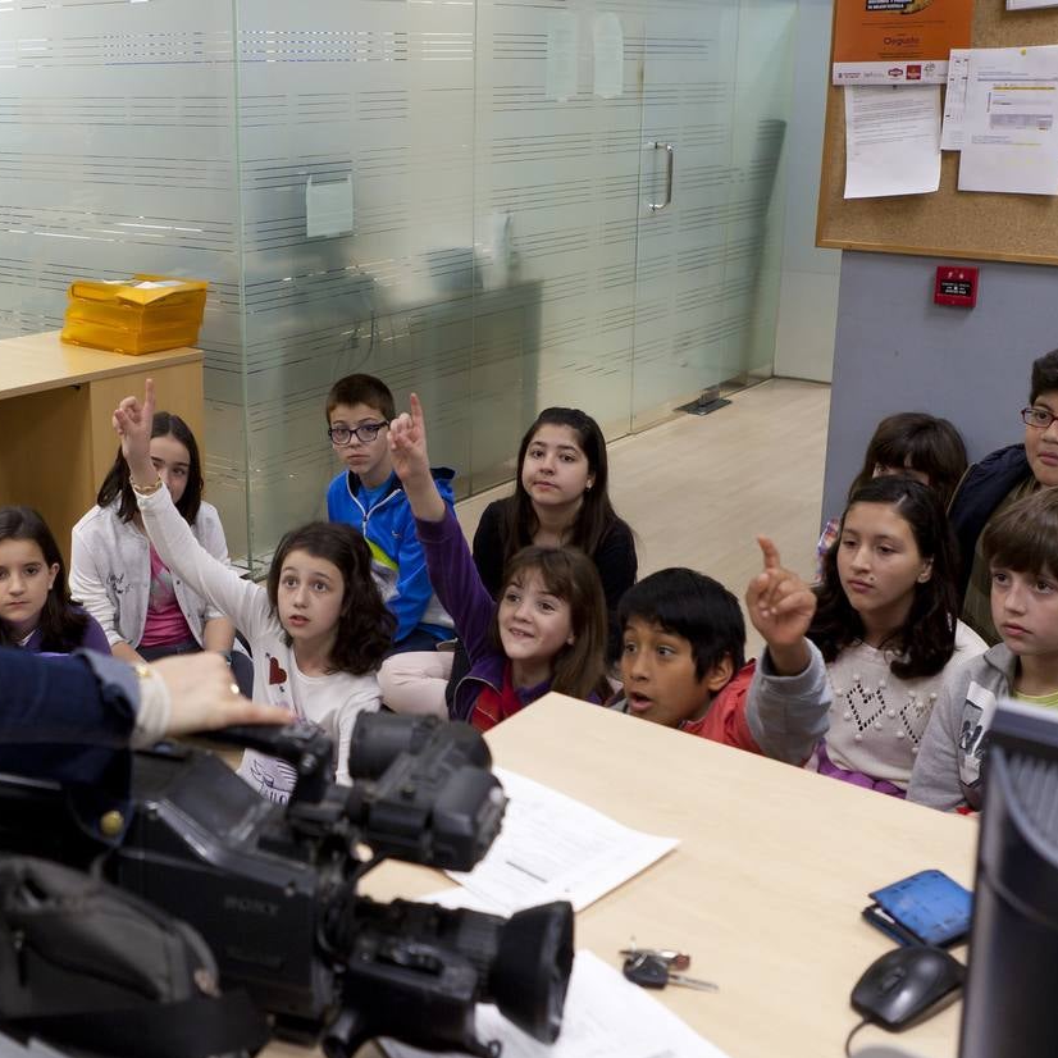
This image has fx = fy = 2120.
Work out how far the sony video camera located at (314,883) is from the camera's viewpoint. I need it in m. about 1.327 meters
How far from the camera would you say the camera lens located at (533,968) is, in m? about 1.390 meters
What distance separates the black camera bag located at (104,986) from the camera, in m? about 1.269 meters
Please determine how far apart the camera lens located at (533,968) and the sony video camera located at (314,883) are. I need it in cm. about 16.8 centimeters
